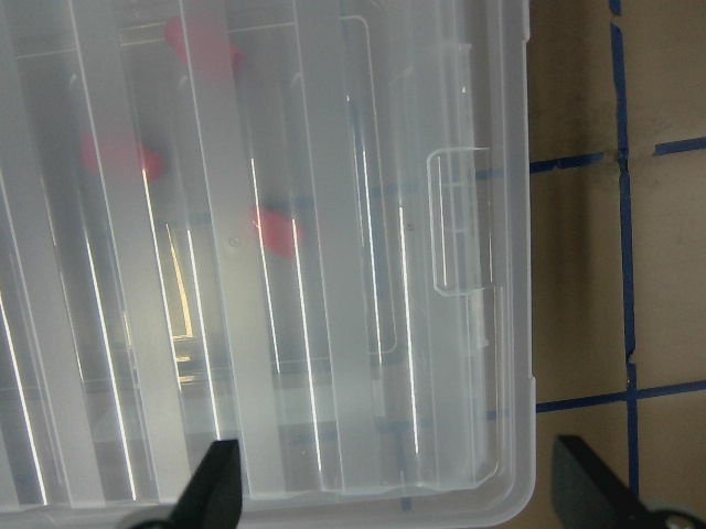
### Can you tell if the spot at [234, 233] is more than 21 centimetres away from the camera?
yes

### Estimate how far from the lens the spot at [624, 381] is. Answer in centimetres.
50.9

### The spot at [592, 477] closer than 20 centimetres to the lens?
yes

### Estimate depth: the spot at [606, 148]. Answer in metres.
0.464

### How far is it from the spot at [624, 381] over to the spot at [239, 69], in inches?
18.0

